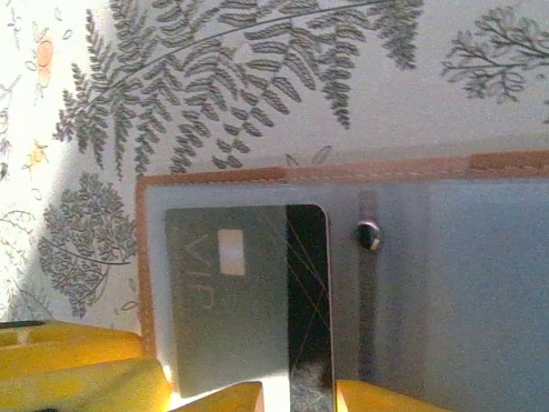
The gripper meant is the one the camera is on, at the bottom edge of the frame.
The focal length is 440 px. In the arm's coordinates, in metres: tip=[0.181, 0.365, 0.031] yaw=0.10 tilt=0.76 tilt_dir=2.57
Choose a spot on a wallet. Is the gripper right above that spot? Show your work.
Wallet: at (491, 163)
Where the gripper would land: (312, 397)
Offset right in the picture ~ 0.036 m
Offset up in the picture ~ 0.050 m
Picture right, in the arm's axes = (cos(yaw), sin(yaw)) = (cos(0.10), sin(0.10)) = (0.995, 0.100)
Picture up, in the arm's axes = (-sin(yaw), cos(yaw)) = (-0.100, 0.995)
Move = offset right * picture right + offset up * picture up = 0.036 * (0.995, 0.100) + 0.050 * (-0.100, 0.995) = (0.031, 0.053) m
Goal = tip + move = (0.181, 0.365) + (0.031, 0.053) = (0.212, 0.418) m
Length of the move = sqrt(0.031**2 + 0.053**2) = 0.061 m
Lined up (within 0.02 m)? 0.061 >= 0.02, so no
